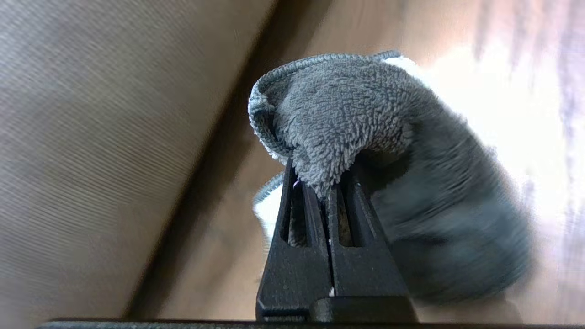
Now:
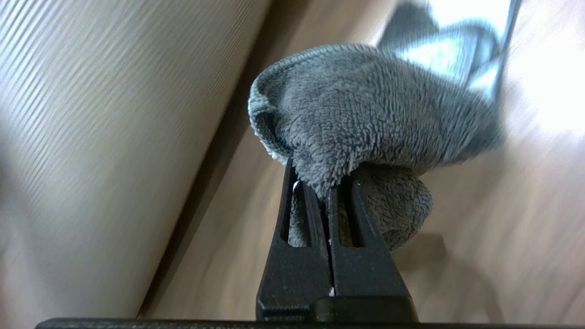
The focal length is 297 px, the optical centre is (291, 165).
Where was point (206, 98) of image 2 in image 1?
[100, 290]
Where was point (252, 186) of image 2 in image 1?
out of view
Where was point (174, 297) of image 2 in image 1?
out of view
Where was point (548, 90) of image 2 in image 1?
out of view
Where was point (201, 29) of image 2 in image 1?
[84, 236]
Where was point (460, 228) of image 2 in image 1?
out of view
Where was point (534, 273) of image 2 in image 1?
out of view
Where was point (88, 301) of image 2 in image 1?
out of view
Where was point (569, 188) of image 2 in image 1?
out of view
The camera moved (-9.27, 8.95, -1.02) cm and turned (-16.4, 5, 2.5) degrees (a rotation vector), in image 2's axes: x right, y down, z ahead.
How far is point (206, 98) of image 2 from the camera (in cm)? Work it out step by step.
Same point in image 1: (100, 290)
Lens distortion: small
Without the rotation = (100, 290) rotated by (16.4, -5, -2.5) degrees = (82, 211)
Shift in x = 82 - 206 = -124 px
Pixels from centre = 82 - 291 = -209 px
Depth = (focal length * move right - pixels from centre * move ahead) / shift = (297 * (-9.27) - (-209) * (-1.02)) / (-124) = (-2753.19 - 213.18) / (-124) = -2966.37 / (-124) = 23.9 cm
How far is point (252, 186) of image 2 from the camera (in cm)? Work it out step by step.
Same point in image 1: out of view, so can't triangulate
Estimated depth ~ 29.8 cm
